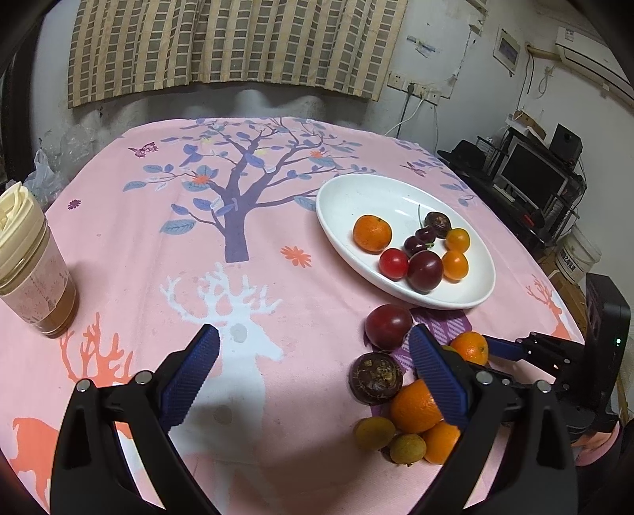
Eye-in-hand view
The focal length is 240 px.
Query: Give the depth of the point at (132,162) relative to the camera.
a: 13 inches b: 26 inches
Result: a
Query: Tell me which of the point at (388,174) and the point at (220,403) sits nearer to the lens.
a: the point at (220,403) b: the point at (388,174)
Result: a
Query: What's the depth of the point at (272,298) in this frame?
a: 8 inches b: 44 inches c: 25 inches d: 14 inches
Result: a
